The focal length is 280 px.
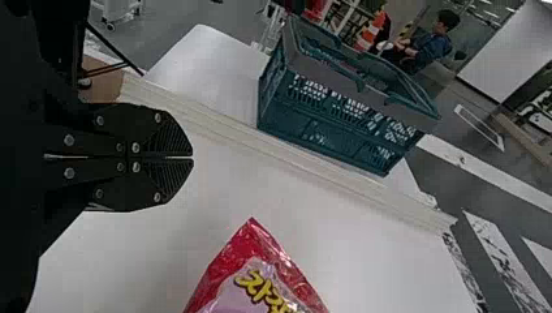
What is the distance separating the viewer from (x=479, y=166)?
3558 mm

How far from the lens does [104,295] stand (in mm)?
229

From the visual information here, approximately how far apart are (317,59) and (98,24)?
208.3 cm

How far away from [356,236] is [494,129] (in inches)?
272.43

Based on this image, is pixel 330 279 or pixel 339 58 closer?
pixel 330 279

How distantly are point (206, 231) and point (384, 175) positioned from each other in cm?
40.8

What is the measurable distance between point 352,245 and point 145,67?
6.083 ft

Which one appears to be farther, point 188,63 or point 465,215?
point 465,215

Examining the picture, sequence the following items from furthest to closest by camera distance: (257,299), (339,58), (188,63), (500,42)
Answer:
1. (500,42)
2. (339,58)
3. (188,63)
4. (257,299)

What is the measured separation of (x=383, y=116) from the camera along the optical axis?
20.00 inches

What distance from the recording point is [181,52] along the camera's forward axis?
55.9 centimetres

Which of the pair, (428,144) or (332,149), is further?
(428,144)

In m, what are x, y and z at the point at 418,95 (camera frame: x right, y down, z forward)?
(0.275, -0.118, 0.562)

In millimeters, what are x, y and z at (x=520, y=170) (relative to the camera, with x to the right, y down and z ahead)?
(3786, 236, 4426)

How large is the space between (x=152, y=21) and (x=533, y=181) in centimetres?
548.0

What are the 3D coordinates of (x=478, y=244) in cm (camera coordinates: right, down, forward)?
(151.0, 68.0, 213.7)

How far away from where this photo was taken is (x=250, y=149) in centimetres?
44.4

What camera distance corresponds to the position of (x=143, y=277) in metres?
0.252

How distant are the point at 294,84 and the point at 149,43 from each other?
1.984 metres

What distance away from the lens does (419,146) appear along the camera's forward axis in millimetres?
3071

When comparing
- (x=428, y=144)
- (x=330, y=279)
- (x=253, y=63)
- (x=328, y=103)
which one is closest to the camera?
(x=330, y=279)

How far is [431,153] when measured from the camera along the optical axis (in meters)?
3.114

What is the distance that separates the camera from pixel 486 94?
7290 millimetres
